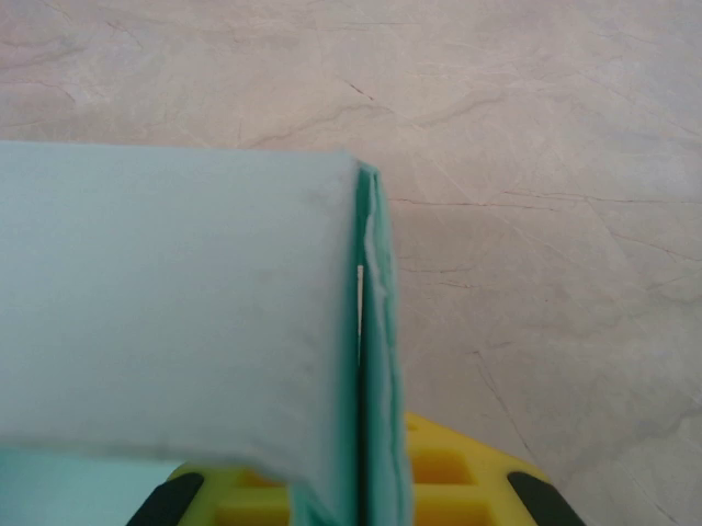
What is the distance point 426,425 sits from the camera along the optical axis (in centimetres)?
7.8

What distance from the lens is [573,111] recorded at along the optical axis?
0.610ft

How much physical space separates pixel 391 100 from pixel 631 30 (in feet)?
0.406

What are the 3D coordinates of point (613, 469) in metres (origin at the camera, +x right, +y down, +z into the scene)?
(0.072, 0.055, 0.115)

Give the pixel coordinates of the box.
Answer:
(176,296)

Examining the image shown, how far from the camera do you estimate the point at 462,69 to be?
211 mm

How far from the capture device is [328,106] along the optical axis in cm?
21.0

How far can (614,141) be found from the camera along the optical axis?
17.4 cm

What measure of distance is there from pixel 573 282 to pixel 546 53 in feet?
0.422

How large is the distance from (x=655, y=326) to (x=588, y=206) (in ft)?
0.161

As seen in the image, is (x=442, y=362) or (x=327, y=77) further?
(x=327, y=77)

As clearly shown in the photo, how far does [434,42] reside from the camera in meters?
0.226

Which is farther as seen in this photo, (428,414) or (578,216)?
(578,216)

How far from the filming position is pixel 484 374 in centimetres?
13.3

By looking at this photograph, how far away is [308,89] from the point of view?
21.9 centimetres

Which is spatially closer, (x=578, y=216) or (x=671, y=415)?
(x=671, y=415)

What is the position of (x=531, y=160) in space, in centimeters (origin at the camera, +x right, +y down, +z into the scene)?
(7.6, -4.2, 17.5)

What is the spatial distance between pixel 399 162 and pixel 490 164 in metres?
0.037
